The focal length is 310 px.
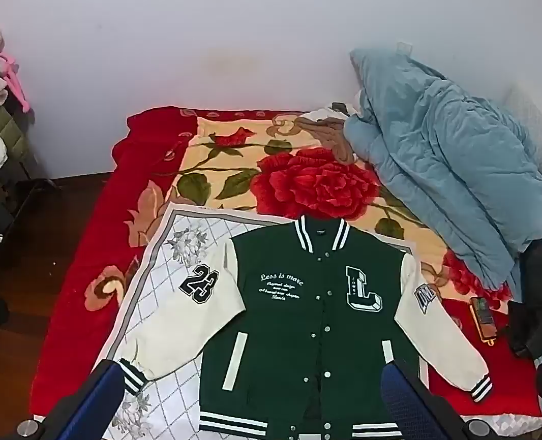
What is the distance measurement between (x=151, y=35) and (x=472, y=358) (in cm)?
166.7

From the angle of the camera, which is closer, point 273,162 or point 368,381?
point 368,381

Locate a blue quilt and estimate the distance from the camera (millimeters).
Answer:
[443, 170], 959 millimeters

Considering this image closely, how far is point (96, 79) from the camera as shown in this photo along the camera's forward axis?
1.27 meters

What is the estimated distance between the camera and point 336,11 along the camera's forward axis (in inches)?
42.99

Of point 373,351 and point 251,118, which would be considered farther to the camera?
point 251,118

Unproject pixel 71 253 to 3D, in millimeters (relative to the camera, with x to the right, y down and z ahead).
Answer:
(-1023, 137, 1381)

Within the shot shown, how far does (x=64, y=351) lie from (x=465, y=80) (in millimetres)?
1949

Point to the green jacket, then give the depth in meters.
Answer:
(288, 332), 0.718 meters

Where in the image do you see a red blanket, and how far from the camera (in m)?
(314, 180), 1.128 m

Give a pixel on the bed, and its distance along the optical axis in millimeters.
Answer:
(70, 311), 730 millimeters

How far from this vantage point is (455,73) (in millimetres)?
1230

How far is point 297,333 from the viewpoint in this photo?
0.72 meters

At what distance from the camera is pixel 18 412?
2.718 ft

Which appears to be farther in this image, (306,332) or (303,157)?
(303,157)

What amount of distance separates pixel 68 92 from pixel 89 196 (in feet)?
2.14

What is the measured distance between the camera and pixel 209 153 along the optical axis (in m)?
1.22

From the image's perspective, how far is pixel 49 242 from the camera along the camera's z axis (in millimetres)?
1421

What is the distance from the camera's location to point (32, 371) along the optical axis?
0.97 meters

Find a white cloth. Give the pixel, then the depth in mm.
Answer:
(166, 383), 621 mm

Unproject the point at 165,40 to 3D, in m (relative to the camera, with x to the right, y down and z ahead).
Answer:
(-0.442, -0.819, 1.175)

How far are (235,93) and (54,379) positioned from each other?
4.430ft
